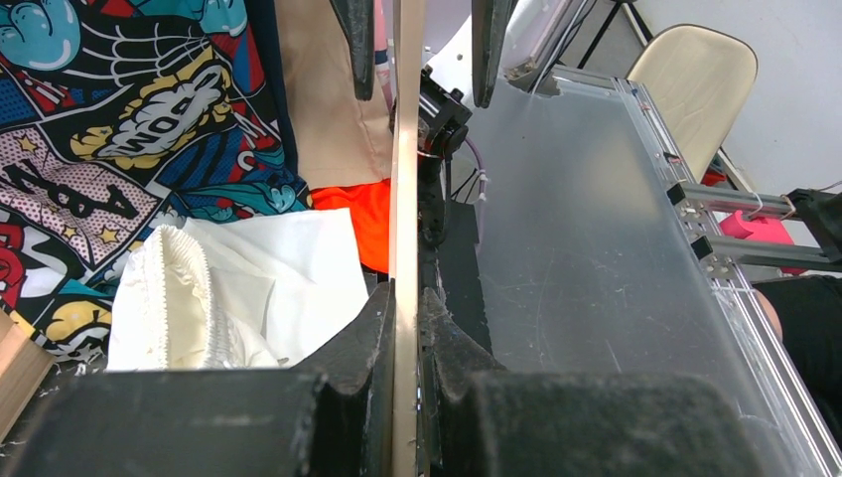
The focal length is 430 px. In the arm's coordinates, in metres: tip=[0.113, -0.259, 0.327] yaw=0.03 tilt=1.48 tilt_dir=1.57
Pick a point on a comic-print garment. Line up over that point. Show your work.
Comic-print garment: pixel (141, 146)
Going straight down, the gripper lands at: (321, 444)
Error right in the image ~ -0.202 m
Error up in the image ~ 0.226 m
Image right, in the arm's axes = (cos(yaw), sin(yaw)) = (cos(0.03), sin(0.03)) = (1.000, 0.030)
Image up, in the arm's axes = (-sin(yaw), cos(yaw)) = (-0.030, 1.000)
Move = error right * image right + error up * image up = -0.202 * (1.000, 0.030) + 0.226 * (-0.030, 1.000) = (-0.209, 0.220) m
New position = tip + move = (0.113, -0.259) + (-0.209, 0.220) = (-0.096, -0.039) m
Distance to move = sqrt((-0.209)**2 + 0.220**2) = 0.303 m
Lined up before the move (within 0.02 m)? 0.303 >= 0.02, so no
